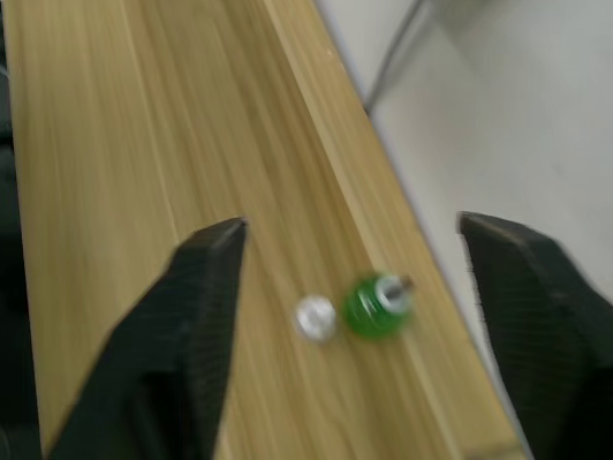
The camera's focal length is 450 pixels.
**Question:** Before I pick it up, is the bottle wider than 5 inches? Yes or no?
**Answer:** No.

